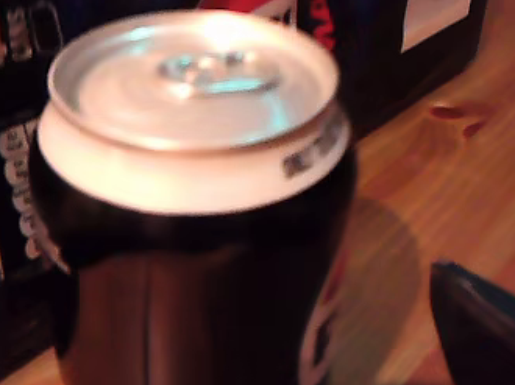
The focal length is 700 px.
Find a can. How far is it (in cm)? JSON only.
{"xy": [195, 159], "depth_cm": 11.4}
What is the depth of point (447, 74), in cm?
36.0
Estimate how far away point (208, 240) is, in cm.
11.5
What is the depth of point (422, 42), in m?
0.325
